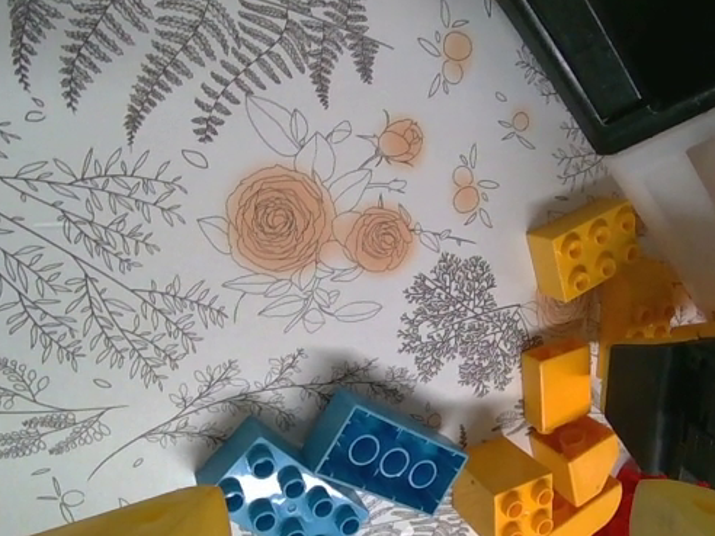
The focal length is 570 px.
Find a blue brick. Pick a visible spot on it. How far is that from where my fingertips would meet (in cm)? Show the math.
Where the fingertips would meet: at (430, 508), depth ≈ 9.4 cm
Blue brick: at (300, 512), depth ≈ 22.2 cm
Forward = object depth − fingertip depth = 22.2 − 9.4 = 12.8 cm
Right of the fingertips ≈ -4.9 cm
Down from the fingertips ≈ 4.9 cm
Total distance = √(forward² + right² + down²) = √(12.8² + (-4.9)² + 4.9²) = 14.6 cm
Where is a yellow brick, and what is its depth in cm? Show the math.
Position in the image: (580, 249)
Opposite edges: (535, 273), (636, 225)
Size in pixels = √((636 − 535)² + (273 − 225)²) = 112 px
Physical size ≈ 5.2 cm
Distance from the camera = focal length × physical size / size in pixels = 570 × 5.2 / 112 = 26.5 cm
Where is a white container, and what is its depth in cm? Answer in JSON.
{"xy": [691, 177], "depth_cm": 24.5}
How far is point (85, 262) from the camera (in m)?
0.185
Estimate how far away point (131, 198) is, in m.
0.187
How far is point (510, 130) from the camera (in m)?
0.246
